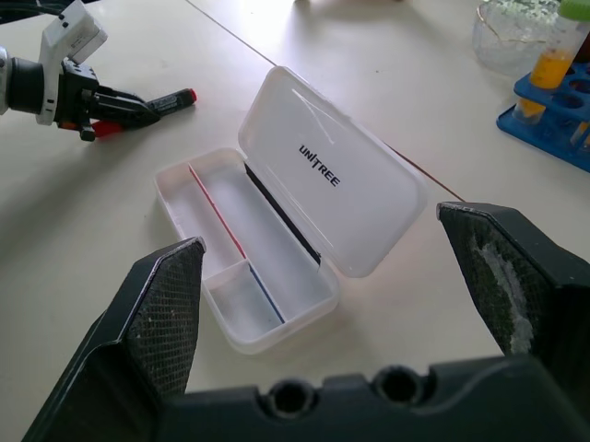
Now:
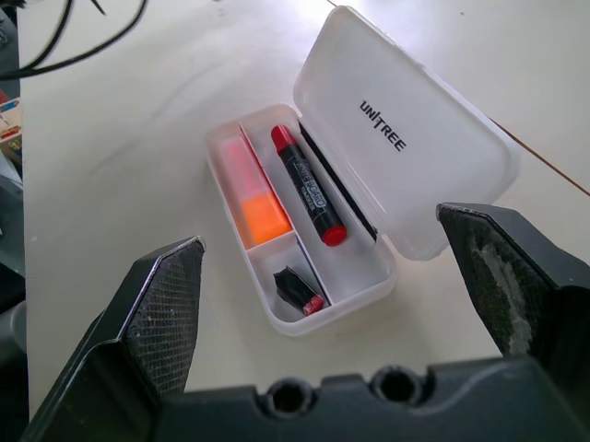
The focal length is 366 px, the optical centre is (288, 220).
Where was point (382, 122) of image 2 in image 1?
[318, 162]
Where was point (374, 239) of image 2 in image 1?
[318, 262]
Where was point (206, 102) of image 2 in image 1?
[155, 145]
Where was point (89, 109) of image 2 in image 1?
[32, 150]
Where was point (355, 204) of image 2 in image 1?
[299, 234]
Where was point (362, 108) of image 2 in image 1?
[301, 151]
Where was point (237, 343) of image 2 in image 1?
[200, 365]
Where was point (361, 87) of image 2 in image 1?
[299, 133]
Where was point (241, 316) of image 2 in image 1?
[201, 340]
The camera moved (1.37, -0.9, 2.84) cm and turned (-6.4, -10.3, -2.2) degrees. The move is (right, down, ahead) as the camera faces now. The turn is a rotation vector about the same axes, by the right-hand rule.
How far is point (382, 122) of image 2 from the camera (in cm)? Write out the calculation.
Same point in image 1: (318, 162)
Lens distortion: small
Without the rotation = (318, 162) rotated by (6.4, 10.3, 2.2) degrees = (391, 119)
Parallax in x = 391 - 382 = 9 px, too small to triangulate
Estimated depth ≈ 24.0 cm
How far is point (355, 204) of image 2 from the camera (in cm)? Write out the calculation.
Same point in image 1: (299, 234)
Lens distortion: small
Without the rotation = (299, 234) rotated by (6.4, 10.3, 2.2) degrees = (366, 195)
Parallax in x = 366 - 355 = 11 px
Pixels from centre = 366 - 288 = 78 px
Depth = (focal length * move right - pixels from centre * move ahead) / parallax = (366 * 1.37 - 78 * 2.84) / 11 = (501.42 - 221.52) / 11 = 279.9 / 11 = 25.4 cm
